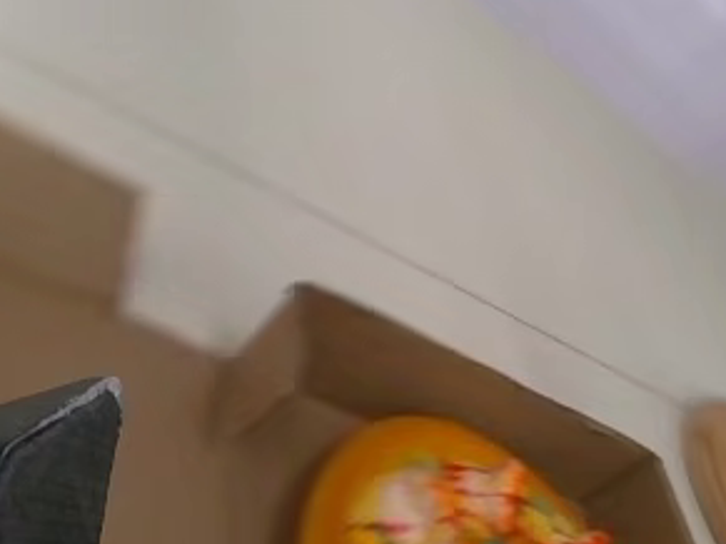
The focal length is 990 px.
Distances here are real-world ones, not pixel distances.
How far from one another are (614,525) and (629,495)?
13 mm

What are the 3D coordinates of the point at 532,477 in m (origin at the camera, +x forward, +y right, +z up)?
(0.352, 0.062, -0.075)

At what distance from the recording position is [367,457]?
0.30 m

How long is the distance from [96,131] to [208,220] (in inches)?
1.92

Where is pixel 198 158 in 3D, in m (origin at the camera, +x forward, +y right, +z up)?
(0.373, -0.062, 0.042)

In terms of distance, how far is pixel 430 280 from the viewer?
44.5 cm

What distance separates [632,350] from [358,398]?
0.28m

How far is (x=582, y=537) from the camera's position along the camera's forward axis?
13.33 inches

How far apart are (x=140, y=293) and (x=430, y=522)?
0.11m

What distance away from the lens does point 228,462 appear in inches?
10.91

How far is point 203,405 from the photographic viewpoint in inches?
11.22

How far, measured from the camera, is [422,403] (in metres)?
0.35

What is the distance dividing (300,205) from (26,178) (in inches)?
5.83

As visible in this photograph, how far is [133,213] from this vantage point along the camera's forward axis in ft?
0.94

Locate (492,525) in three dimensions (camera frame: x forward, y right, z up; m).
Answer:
(0.317, 0.043, -0.083)

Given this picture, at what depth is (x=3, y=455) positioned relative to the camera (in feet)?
0.24

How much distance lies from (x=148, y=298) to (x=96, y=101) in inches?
3.60

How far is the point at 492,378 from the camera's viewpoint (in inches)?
13.55
